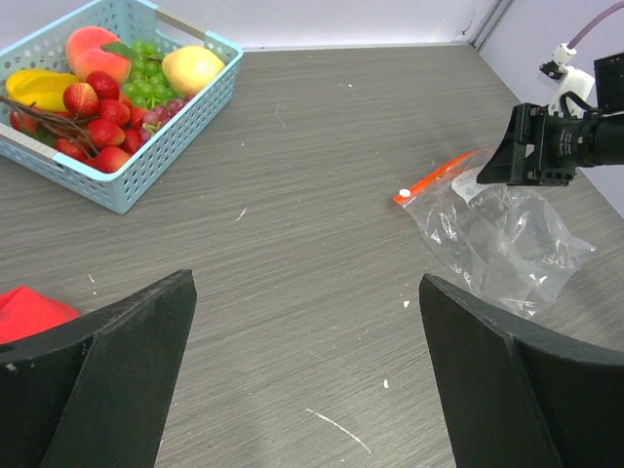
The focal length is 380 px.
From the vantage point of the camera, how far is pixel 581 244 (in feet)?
2.050

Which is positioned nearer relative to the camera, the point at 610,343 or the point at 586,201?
the point at 610,343

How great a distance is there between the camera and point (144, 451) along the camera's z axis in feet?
0.344

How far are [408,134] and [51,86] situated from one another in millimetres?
524

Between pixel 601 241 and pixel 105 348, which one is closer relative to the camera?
pixel 105 348

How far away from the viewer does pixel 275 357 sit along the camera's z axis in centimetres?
41.5

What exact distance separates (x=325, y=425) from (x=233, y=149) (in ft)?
1.237

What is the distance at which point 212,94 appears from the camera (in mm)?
506

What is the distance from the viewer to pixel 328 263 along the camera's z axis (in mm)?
492

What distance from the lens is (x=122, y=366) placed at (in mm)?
92

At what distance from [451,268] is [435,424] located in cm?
21.0

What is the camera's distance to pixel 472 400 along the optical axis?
101 millimetres

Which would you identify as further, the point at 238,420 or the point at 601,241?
the point at 601,241

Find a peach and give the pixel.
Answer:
(93,49)

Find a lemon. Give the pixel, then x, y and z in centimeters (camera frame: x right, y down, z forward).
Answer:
(192, 68), at (-16.1, -22.4, 51.0)

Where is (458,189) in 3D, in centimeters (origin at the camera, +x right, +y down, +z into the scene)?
(22.8, -7.2, 59.7)

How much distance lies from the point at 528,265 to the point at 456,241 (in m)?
0.121

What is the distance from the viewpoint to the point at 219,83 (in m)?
0.514

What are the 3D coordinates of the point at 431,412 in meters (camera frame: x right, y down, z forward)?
(0.133, 0.199, 0.427)
